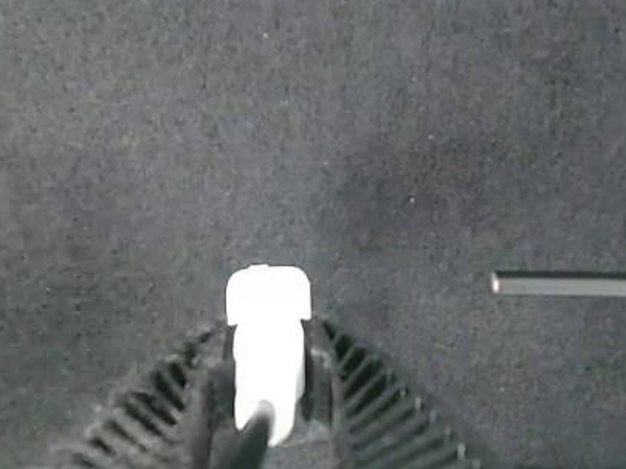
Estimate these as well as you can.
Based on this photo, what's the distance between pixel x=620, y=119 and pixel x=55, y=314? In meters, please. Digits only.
0.135

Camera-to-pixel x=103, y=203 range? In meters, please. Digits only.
0.156

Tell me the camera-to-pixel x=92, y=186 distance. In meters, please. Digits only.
0.155

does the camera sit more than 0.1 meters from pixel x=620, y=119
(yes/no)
yes

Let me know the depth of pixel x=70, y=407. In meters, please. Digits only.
0.167

